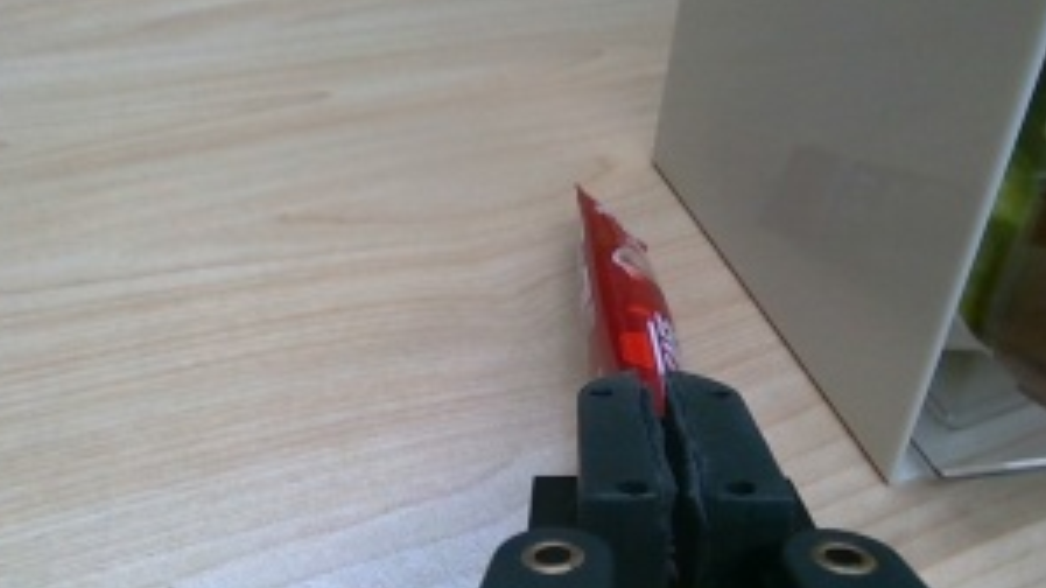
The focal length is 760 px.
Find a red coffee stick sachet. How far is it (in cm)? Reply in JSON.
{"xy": [624, 299], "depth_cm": 15.7}
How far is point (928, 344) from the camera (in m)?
0.148
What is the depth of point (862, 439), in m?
0.175
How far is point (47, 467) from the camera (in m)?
0.157
